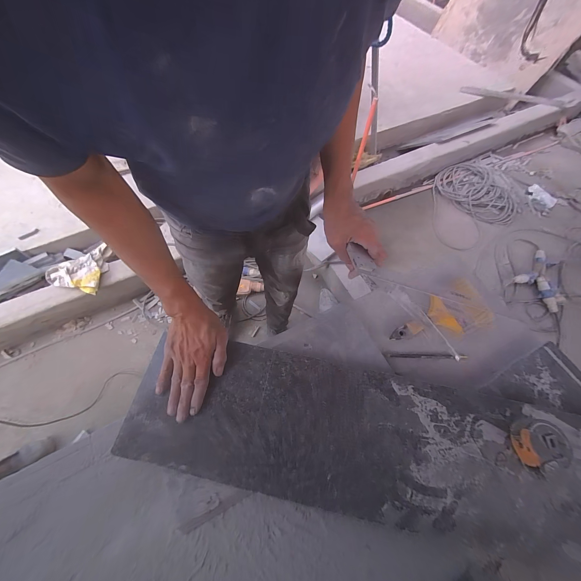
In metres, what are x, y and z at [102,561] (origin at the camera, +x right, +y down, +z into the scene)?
(-0.286, 0.413, 0.380)

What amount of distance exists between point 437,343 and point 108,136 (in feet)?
2.017

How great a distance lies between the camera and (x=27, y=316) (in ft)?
3.805

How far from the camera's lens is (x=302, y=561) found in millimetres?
387

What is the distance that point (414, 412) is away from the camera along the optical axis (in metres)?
0.438

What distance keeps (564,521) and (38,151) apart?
0.797 m

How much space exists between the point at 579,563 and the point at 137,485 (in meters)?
0.676

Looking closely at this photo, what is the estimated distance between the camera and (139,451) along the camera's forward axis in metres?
0.400

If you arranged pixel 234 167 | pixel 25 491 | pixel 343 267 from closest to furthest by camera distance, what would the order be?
pixel 234 167, pixel 25 491, pixel 343 267

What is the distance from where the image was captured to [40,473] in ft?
1.384

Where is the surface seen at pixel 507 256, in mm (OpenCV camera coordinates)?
(1459, -226, 1671)

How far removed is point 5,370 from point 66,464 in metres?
1.260

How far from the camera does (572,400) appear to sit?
46.9 cm

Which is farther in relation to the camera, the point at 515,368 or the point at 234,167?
the point at 515,368

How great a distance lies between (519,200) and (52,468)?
281.7 cm

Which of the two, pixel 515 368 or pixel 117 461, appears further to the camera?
pixel 515 368

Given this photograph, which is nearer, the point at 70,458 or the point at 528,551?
the point at 528,551

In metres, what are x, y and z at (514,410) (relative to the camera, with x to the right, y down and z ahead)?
(0.401, 0.214, 0.444)

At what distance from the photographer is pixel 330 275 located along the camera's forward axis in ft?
4.210

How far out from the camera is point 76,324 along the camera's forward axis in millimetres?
1309

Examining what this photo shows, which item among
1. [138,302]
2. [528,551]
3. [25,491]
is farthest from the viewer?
[138,302]

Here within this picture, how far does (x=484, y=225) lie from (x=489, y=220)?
0.171ft

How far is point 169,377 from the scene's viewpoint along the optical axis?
1.451 ft
